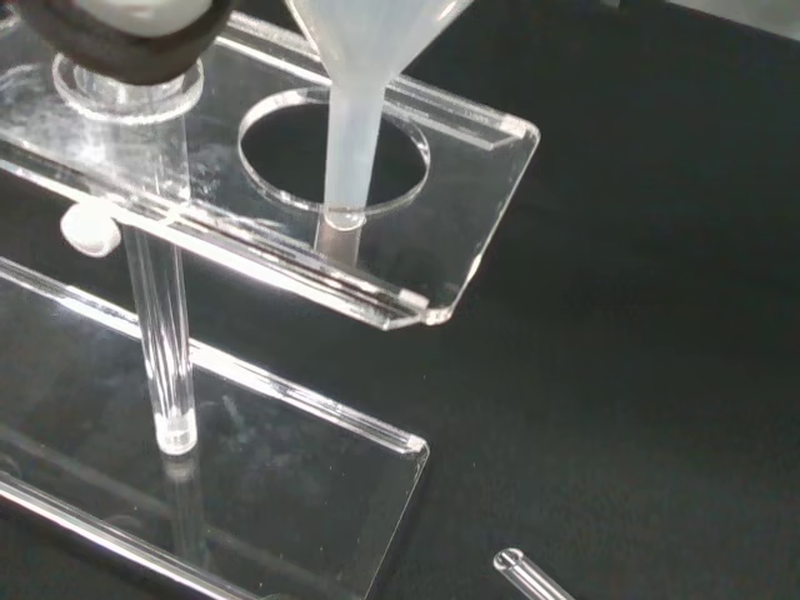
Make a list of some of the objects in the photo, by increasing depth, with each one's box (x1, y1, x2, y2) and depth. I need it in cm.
- clear glass tube: [56, 59, 198, 456], 17.3 cm
- clear acrylic rack: [0, 14, 539, 600], 32.2 cm

